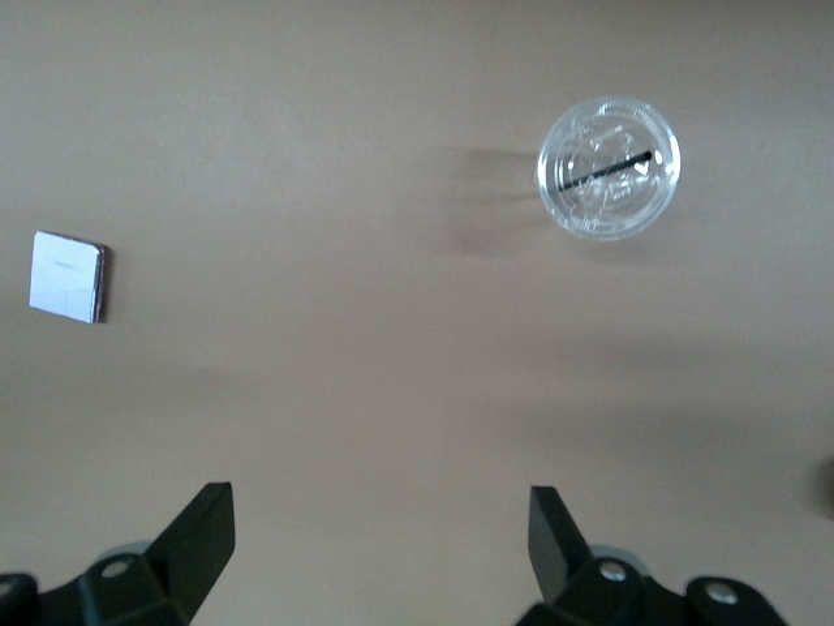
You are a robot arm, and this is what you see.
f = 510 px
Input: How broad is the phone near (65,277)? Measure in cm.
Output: 8.2 centimeters
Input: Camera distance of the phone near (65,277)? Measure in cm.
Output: 54.3 centimeters
